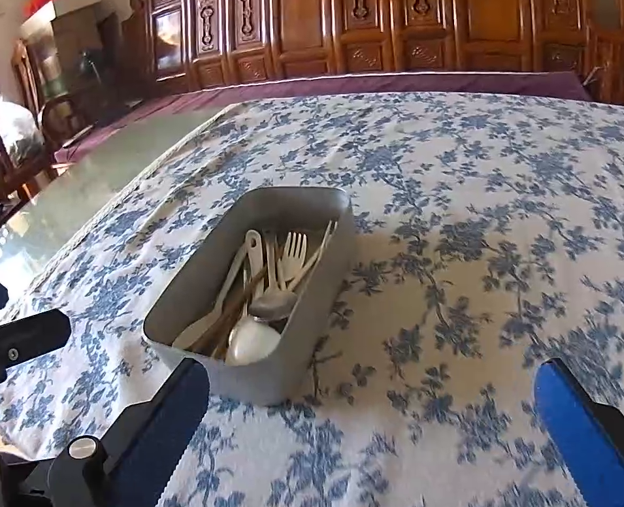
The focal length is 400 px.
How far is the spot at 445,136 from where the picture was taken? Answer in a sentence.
The range from the camera to the spot at 445,136 is 55.6cm.
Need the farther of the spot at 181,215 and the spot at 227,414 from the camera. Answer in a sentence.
Comparing the spot at 181,215 with the spot at 227,414, the object at greater depth is the spot at 181,215.
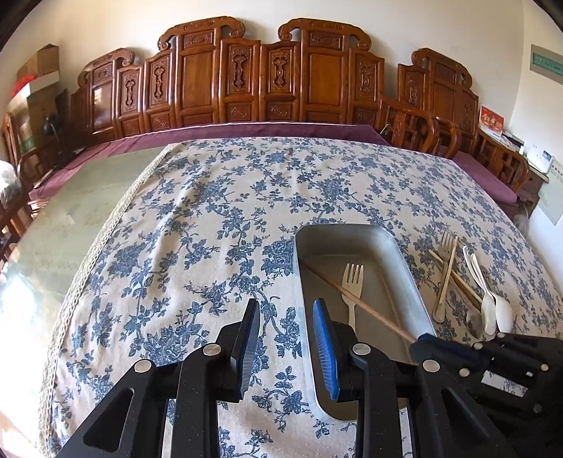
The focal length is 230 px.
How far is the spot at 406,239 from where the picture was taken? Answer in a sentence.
The range from the camera to the spot at 406,239 is 33.7cm.
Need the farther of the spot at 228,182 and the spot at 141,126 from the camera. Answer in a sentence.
Comparing the spot at 228,182 with the spot at 141,126, the object at greater depth is the spot at 141,126.
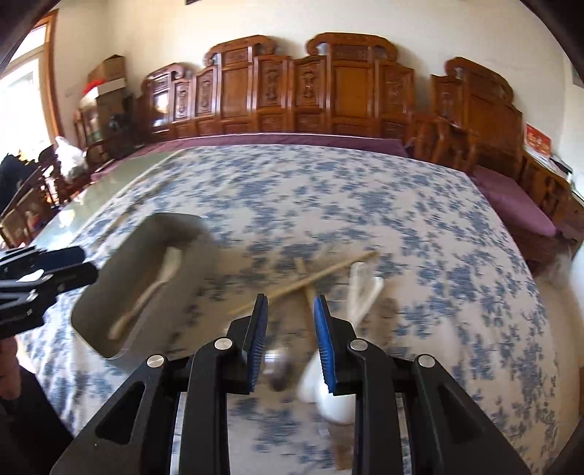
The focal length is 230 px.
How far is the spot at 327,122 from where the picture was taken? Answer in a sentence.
The range from the camera to the spot at 327,122 is 110.6cm.
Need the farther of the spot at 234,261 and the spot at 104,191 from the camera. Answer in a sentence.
Comparing the spot at 234,261 with the spot at 104,191, the object at greater depth is the spot at 104,191.
